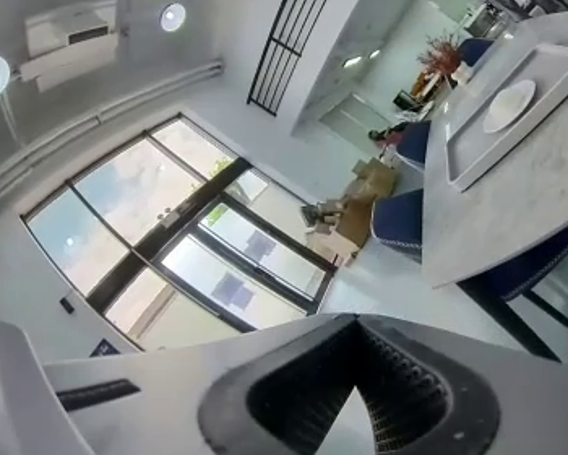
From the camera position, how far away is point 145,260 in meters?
3.54

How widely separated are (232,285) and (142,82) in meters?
4.12

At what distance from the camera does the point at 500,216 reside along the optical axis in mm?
285

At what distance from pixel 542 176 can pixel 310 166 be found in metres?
4.95

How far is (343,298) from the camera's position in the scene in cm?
327.4

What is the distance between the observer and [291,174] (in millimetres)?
4801

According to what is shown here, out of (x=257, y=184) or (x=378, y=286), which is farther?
(x=257, y=184)

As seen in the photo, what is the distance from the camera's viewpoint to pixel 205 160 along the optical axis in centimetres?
472.1

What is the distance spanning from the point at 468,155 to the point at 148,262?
396.3cm

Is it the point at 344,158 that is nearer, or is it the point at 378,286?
the point at 378,286

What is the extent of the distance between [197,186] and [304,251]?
2.20 m

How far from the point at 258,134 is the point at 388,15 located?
4041mm

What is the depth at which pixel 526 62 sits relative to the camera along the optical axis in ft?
1.08

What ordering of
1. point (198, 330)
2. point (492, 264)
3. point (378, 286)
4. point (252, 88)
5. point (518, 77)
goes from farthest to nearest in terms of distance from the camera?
point (252, 88), point (198, 330), point (378, 286), point (518, 77), point (492, 264)

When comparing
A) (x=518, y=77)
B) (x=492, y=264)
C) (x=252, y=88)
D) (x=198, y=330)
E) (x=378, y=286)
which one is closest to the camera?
(x=492, y=264)

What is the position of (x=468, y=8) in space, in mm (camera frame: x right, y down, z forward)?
(4007, -5219, 3311)

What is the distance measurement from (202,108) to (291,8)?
8.659 feet

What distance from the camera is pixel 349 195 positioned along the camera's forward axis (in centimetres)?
388.1

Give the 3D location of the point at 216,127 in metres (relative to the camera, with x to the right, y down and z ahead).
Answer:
(-1.412, -1.939, 4.785)

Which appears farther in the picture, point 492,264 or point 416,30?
point 416,30

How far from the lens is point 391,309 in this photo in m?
2.11

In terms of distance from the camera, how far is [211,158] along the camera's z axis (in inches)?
187.87

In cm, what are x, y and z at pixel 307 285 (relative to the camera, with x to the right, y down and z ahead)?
(36.3, 95.1, 404.9)
